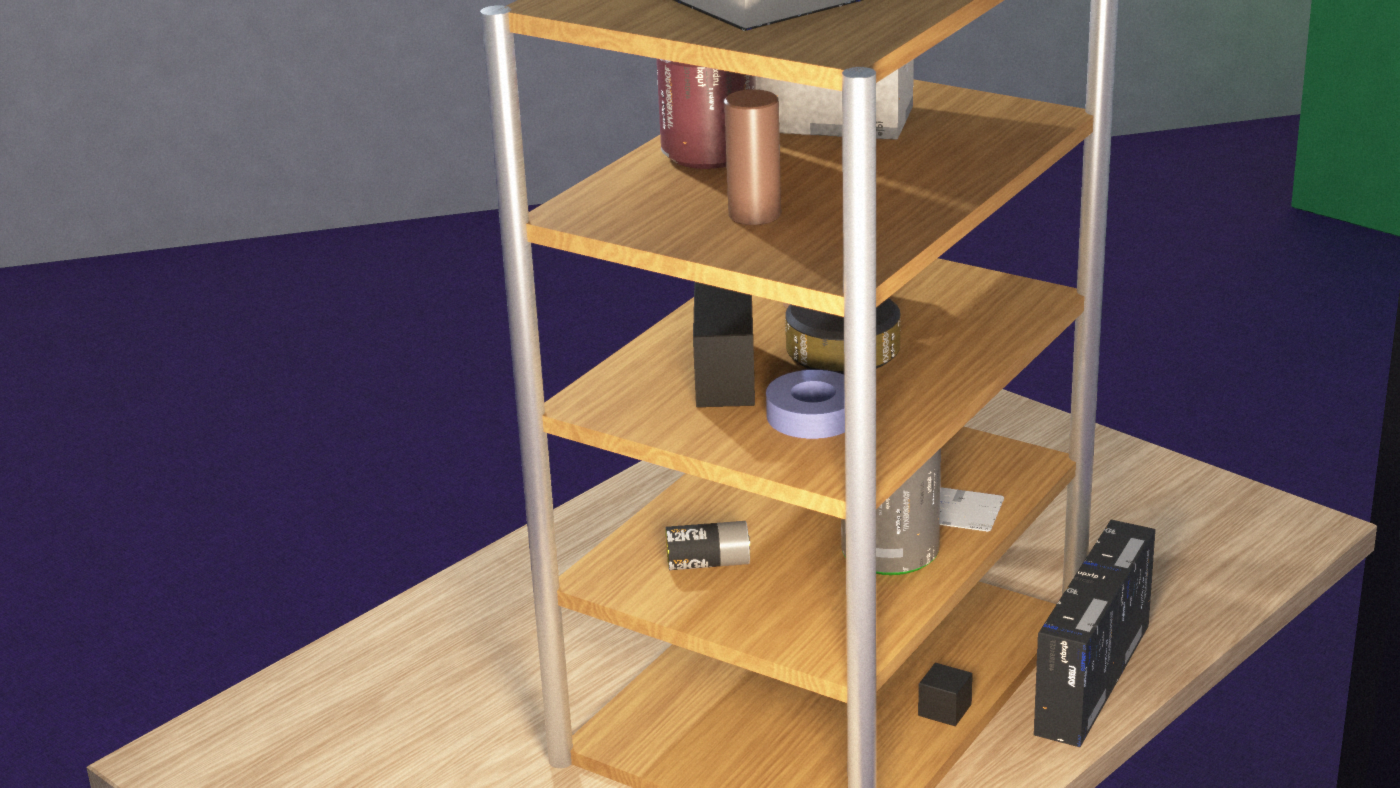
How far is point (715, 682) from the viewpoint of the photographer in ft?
5.702

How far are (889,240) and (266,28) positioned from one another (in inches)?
137.70

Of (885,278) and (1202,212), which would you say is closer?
(885,278)

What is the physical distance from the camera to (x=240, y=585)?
141.32 inches

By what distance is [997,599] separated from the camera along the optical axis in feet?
5.997

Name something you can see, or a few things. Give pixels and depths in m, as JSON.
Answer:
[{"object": "block", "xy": [945, 694], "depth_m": 1.664}]

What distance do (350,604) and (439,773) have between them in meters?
1.894

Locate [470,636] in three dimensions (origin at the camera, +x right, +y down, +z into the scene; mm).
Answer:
(-197, 208, 1833)

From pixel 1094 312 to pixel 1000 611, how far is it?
291 mm

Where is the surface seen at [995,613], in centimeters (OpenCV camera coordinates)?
(25.0, 18.6, 181.0)

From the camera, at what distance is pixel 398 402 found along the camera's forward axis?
4144mm

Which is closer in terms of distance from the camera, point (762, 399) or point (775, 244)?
point (775, 244)

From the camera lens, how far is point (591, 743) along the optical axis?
1.673 meters

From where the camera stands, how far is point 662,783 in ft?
5.335

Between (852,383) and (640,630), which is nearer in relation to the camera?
(852,383)

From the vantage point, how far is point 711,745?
5.463 feet

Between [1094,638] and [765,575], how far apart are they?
261 mm

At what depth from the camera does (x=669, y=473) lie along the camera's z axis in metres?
2.065
